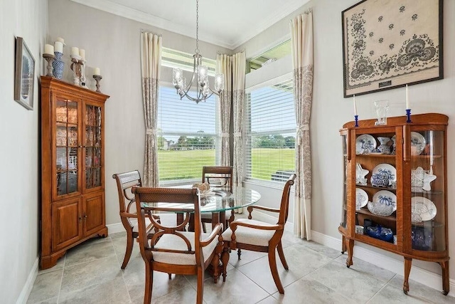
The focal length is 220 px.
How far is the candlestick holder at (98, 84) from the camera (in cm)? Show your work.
Opposite edges: (98, 75), (96, 92)
Real size ≈ 24.0 cm
Size in the image = √((98 - 96)² + (92 - 75)²) = 17 px
Distance from the camera = focal length · real size / size in the image = 220 · 24.0 / 17 = 310.6 cm
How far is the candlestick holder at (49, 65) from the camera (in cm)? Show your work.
Opposite edges: (48, 53), (47, 76)
Real size ≈ 25.2 cm
Size in the image = √((48 - 47)² + (76 - 53)²) = 23 px
Distance from the camera = focal length · real size / size in the image = 220 · 25.2 / 23 = 241.0 cm
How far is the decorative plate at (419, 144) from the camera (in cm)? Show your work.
Opposite edges: (418, 132), (418, 155)
Real size ≈ 20.5 cm
Size in the image = 155 - 132 = 23 px
Distance from the camera = focal length · real size / size in the image = 220 · 20.5 / 23 = 196.1 cm
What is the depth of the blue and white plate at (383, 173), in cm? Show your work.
Opposite edges: (370, 178), (396, 178)
Real size ≈ 26.4 cm
Size in the image = 396 - 370 = 26 px
Distance from the camera = focal length · real size / size in the image = 220 · 26.4 / 26 = 223.4 cm
